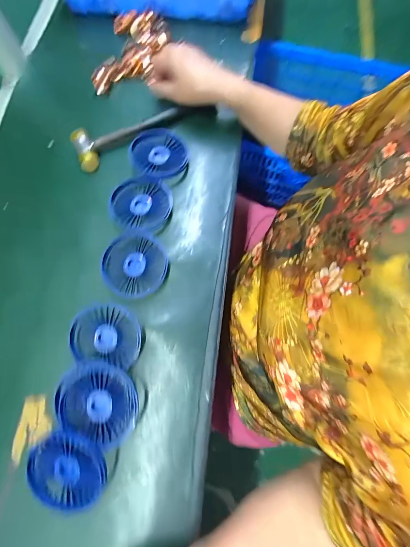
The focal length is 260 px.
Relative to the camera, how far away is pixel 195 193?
0.399 meters

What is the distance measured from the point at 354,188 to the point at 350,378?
0.522 ft

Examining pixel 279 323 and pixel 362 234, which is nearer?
pixel 362 234

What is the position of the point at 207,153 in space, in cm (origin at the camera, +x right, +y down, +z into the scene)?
(0.4, -19.5, 42.3)

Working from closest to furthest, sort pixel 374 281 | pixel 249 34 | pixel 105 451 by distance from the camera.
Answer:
pixel 374 281 < pixel 105 451 < pixel 249 34

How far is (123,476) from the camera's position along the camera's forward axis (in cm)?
29.0

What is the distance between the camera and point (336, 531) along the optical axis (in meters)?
0.246

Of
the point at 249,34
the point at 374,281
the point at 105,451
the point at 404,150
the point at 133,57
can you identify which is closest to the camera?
the point at 374,281

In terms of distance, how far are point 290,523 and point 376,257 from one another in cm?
31.1

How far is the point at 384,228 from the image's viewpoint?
189mm

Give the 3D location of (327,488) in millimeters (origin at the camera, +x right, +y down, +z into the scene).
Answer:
(125, 220, 266)

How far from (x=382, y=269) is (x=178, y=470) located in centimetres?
30.6

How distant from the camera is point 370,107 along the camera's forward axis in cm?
29.4

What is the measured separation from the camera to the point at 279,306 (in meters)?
0.269

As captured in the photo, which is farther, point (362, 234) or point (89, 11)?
point (89, 11)

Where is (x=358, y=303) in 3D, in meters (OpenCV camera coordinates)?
(0.114, 0.022, 0.194)

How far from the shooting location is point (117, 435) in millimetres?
291

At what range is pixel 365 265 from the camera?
194 millimetres

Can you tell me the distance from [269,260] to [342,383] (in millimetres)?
151

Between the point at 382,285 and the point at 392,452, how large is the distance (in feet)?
0.365

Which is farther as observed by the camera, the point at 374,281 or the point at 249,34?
the point at 249,34

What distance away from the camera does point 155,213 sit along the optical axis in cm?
38.2

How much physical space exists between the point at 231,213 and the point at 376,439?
303 millimetres
